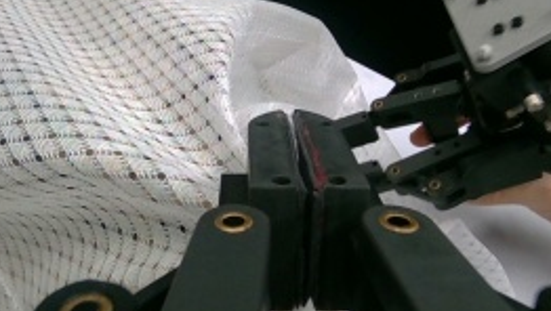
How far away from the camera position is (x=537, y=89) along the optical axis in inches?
8.40

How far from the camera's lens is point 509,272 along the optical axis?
12.50 inches

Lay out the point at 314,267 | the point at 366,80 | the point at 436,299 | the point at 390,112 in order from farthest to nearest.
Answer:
the point at 366,80 > the point at 390,112 > the point at 314,267 > the point at 436,299

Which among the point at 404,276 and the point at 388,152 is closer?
the point at 404,276

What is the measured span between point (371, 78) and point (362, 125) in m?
0.180

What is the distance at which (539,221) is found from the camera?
35.7cm

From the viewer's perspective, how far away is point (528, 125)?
0.225 metres

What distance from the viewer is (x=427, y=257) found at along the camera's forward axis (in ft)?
0.218

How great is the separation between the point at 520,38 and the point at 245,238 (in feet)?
0.588

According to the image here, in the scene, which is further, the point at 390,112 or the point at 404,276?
the point at 390,112

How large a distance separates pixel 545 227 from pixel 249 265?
0.356m

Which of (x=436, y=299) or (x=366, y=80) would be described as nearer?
(x=436, y=299)

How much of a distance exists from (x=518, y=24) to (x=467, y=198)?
8.6 centimetres

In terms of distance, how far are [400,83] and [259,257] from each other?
0.769 feet

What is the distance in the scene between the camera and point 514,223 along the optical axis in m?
0.351

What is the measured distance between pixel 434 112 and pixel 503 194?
66 mm

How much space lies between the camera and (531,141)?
22.7cm

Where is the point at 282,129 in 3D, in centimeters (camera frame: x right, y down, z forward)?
(0.2, -0.7, 11.3)

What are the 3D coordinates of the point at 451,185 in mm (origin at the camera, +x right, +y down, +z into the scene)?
(87, 15, 235)

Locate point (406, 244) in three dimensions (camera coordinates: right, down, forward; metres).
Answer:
(0.019, 0.013, 0.069)

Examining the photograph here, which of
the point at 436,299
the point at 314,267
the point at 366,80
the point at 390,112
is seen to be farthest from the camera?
the point at 366,80

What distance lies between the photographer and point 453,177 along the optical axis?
0.776 feet

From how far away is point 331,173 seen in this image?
0.087 m
